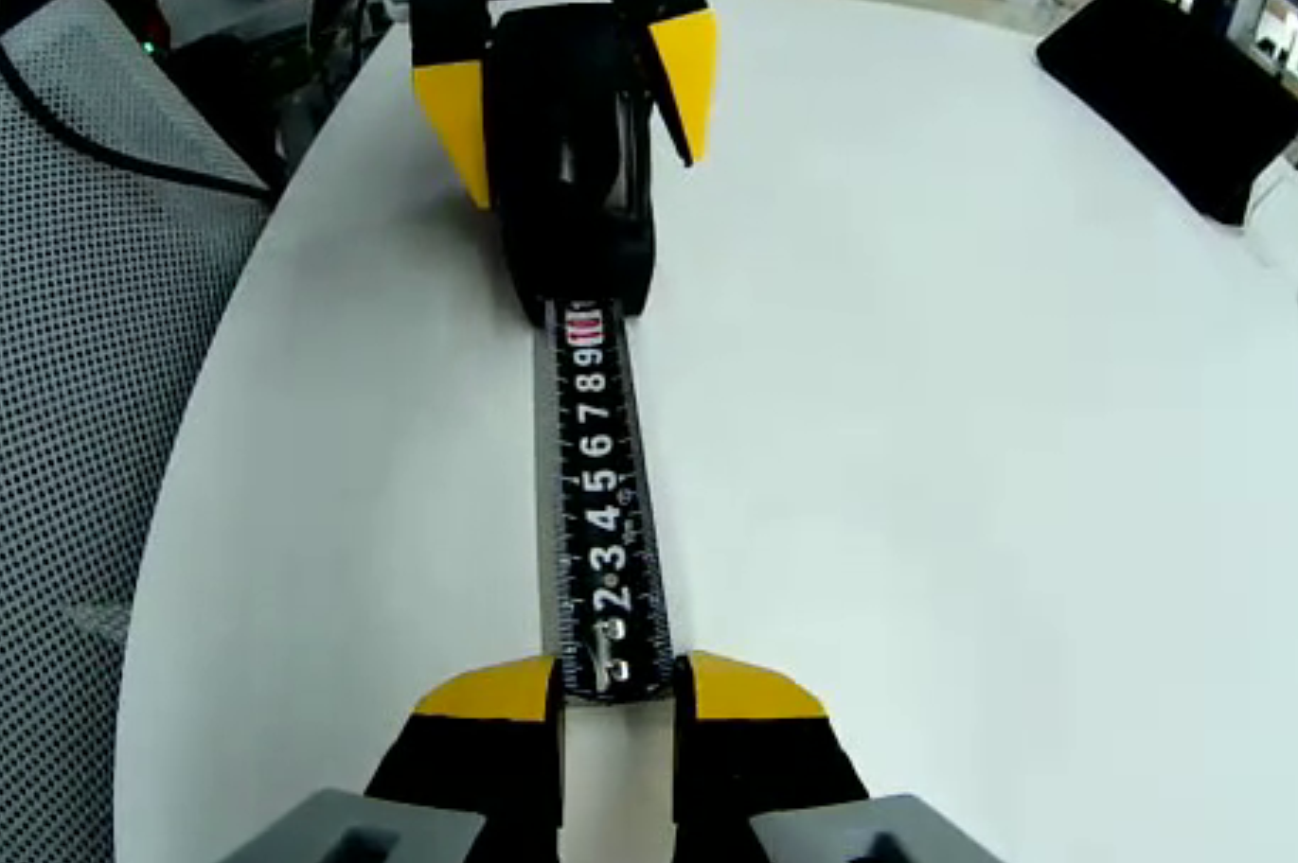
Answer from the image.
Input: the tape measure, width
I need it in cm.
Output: approximately 2 cm
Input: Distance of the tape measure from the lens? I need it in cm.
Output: approximately 12 cm
